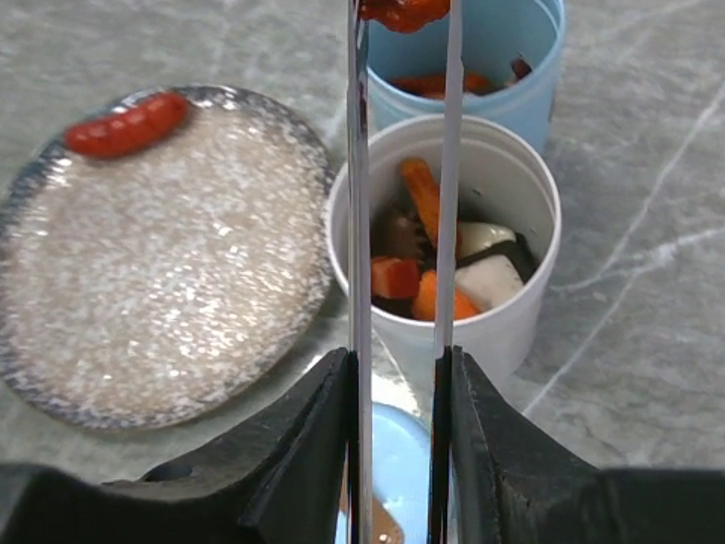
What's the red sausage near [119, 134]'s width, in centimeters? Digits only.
2.8
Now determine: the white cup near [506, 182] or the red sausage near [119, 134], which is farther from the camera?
red sausage
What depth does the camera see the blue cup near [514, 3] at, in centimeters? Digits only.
33.2
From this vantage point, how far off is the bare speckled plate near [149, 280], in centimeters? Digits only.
42.6
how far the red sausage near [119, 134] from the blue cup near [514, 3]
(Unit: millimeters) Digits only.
306
